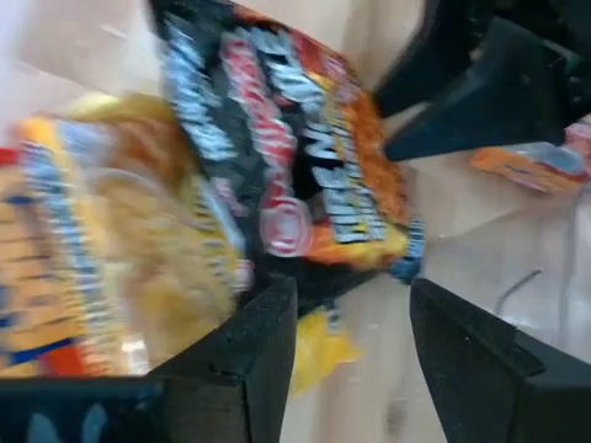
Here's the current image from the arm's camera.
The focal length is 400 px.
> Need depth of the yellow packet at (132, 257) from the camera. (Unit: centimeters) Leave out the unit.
13.6
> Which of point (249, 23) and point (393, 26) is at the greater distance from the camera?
point (393, 26)
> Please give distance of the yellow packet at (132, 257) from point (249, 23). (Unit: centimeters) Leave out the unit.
10.2
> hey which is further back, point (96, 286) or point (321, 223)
point (321, 223)
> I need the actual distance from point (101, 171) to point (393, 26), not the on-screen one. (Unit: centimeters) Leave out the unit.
22.6
